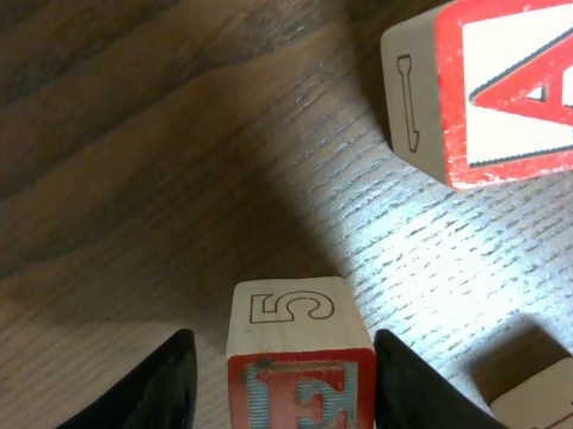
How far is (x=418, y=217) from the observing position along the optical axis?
101 mm

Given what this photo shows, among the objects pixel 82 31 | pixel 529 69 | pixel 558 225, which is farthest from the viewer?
pixel 558 225

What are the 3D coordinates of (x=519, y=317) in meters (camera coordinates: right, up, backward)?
(0.067, -0.030, -0.112)

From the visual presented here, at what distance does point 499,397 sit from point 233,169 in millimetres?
107

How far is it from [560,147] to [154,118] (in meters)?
0.081

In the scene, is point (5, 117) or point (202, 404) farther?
point (202, 404)

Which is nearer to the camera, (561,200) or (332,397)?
(332,397)

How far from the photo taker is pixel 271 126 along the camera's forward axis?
91 mm

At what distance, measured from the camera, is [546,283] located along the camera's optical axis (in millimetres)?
109

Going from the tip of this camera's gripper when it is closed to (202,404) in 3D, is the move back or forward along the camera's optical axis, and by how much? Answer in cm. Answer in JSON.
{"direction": "forward", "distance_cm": 2.1}

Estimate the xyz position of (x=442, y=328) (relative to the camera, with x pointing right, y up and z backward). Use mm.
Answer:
(45, -33, -112)

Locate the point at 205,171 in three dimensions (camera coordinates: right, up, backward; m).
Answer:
(-0.020, 0.011, -0.094)

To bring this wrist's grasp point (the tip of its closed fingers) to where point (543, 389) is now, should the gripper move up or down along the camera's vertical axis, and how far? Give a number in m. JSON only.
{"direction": "down", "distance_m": 0.018}

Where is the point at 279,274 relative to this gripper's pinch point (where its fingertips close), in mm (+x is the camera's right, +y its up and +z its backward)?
(1, 18, -9)

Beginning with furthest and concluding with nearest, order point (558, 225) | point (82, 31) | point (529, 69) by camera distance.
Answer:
point (558, 225)
point (82, 31)
point (529, 69)

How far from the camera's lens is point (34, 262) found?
99mm

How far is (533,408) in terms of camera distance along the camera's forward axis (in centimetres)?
11.2

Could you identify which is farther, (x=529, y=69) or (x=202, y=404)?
(x=202, y=404)

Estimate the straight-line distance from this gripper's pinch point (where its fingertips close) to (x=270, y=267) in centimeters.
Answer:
2.1

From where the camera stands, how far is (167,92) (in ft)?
0.288

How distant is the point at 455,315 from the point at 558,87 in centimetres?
6.9

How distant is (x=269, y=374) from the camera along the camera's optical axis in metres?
0.077

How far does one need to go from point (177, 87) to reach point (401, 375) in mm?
76

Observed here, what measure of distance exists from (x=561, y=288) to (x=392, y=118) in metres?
0.072

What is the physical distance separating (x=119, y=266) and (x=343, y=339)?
0.060 meters

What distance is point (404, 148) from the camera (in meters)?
0.085

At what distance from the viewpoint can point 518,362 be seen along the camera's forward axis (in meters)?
0.118
